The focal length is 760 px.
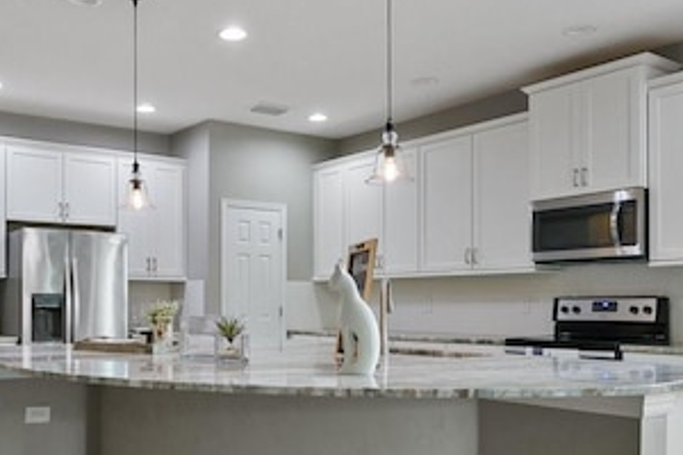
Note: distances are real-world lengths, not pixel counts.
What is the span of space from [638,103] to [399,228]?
2.09 metres

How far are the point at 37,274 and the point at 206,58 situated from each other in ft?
6.71

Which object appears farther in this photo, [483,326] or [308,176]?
[308,176]

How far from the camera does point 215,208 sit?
6454mm

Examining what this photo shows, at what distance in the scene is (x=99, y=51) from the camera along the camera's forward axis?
15.1 ft

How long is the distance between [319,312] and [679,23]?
148 inches

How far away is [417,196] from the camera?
20.7ft

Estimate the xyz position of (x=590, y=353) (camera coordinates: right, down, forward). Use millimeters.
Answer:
(1483, 785, 4901)

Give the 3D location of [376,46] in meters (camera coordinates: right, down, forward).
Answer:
(0.18, -1.07, 4.84)

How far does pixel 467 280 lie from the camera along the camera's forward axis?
6299mm

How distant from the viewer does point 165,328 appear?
3423 millimetres

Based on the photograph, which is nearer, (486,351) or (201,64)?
(486,351)

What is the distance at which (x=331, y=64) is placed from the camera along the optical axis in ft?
16.9

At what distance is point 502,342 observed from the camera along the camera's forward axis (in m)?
5.77

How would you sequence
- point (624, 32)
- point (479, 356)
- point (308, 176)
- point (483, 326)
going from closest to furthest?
point (479, 356) → point (624, 32) → point (483, 326) → point (308, 176)

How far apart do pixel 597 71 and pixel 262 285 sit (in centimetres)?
313

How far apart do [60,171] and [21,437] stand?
309cm

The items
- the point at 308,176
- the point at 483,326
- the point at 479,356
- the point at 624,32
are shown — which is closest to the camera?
the point at 479,356

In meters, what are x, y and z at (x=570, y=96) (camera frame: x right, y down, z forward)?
(1.39, -0.79, 5.20)

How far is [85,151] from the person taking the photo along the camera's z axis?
609cm

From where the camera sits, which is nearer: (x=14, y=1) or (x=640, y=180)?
(x=14, y=1)

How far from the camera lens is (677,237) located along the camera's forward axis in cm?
468

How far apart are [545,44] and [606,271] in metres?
1.54
